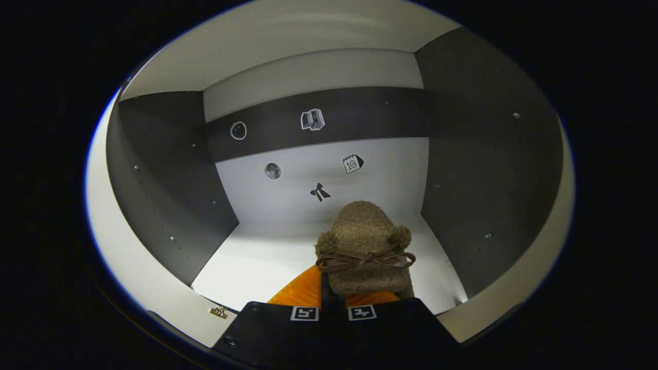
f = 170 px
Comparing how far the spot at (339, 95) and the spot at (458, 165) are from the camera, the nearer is the spot at (458, 165).
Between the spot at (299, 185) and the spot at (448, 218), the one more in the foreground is the spot at (448, 218).
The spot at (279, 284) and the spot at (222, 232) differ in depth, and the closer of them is the spot at (279, 284).
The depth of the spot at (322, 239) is 129 mm.
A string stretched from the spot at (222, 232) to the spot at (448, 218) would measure 494 mm.
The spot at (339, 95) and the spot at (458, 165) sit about 245 mm from each other.
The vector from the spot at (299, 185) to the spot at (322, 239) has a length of 236 mm.
